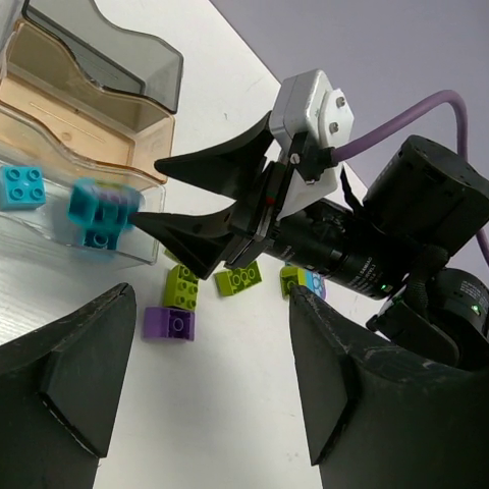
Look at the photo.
**Sliding a ruler held flat across the picture from its top edge downward, which of the teal-blue lego at (19, 183) or the purple lego at (166, 323) does the ruler reach first?**
the teal-blue lego

**Is the teal-blue lego at (19, 183)'s center x pixel coordinate greater than the purple lego at (166, 323)'s?**
no

**Which word, left or right, makes 'the purple lego at (166, 323) is not to the ___ of the gripper' true from the camera's view?**
right

**From the camera's view, to which side is the gripper displaced from the teal-blue lego at (19, 183), left or right?**
right

